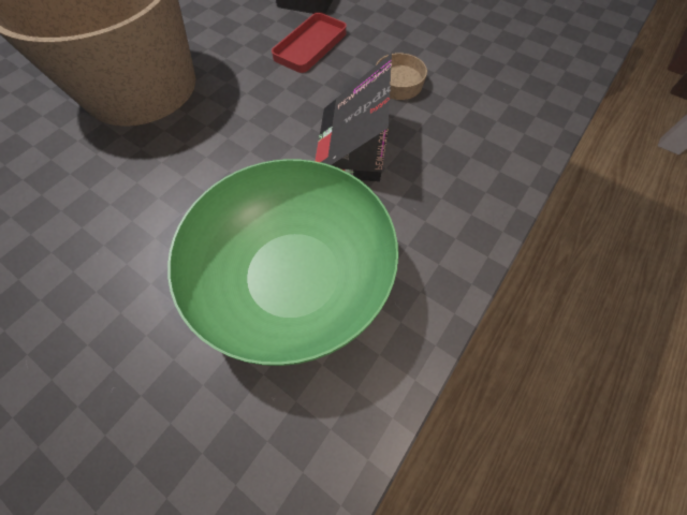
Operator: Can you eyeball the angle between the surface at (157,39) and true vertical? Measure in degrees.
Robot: about 9 deg
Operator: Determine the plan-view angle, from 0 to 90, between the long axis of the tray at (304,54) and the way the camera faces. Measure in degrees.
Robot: about 33 deg
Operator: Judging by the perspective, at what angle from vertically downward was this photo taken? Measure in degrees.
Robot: about 26 deg
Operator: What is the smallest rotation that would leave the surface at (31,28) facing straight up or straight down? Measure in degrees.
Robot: about 81 deg
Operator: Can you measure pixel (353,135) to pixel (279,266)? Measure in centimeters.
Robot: about 12.9 centimeters
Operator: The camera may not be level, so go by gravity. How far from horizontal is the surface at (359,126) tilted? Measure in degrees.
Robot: about 45 deg
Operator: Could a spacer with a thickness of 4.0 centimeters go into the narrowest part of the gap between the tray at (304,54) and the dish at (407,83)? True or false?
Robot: true
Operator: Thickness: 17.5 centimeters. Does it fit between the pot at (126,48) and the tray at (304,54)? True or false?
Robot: false
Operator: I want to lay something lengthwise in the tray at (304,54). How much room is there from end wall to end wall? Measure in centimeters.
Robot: about 9.1 centimeters
